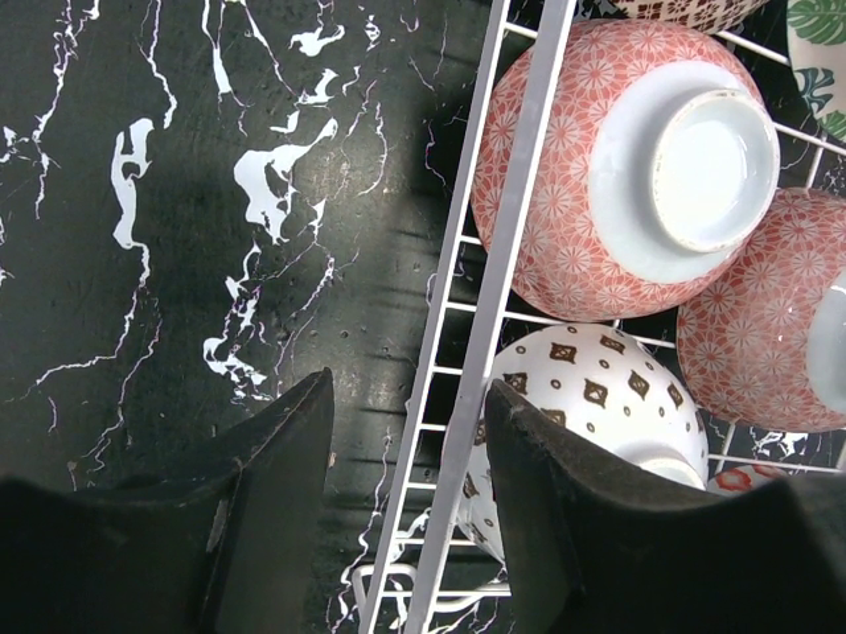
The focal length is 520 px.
(1) Suppose the robot wants the pink bowl seen at <762, 337> dead centre in its view. Should it rotate the camera right or left?
Solution: right
(2) To find the pink bowl seen at <762, 337> in a copy of this photo flipped top-to-bottom, should you look on the left or right?
Solution: right
